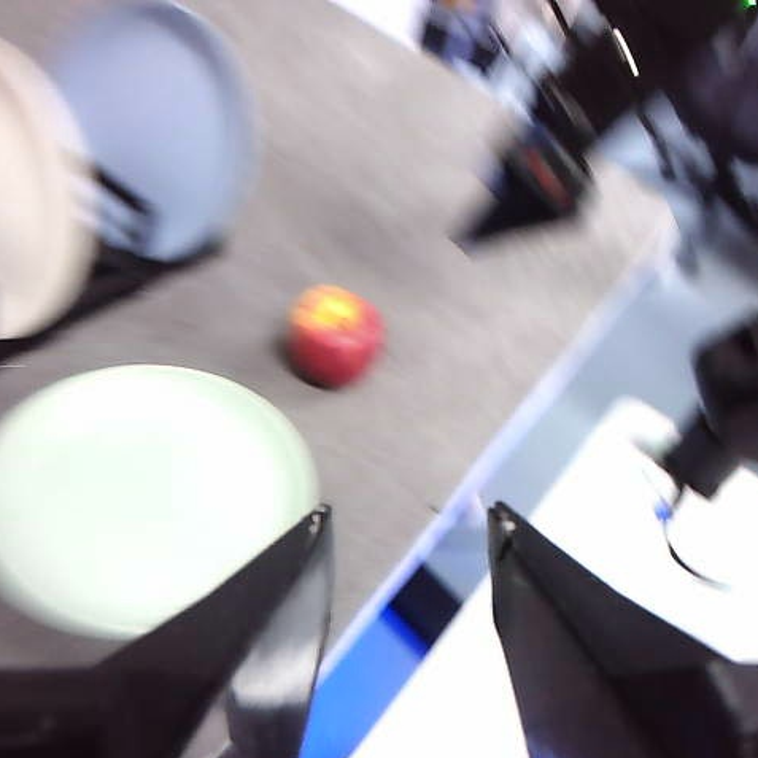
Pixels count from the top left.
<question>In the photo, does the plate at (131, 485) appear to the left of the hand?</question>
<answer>yep</answer>
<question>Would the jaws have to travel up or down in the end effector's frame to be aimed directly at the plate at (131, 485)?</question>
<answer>down</answer>
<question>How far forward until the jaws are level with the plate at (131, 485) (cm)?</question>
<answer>31.1</answer>
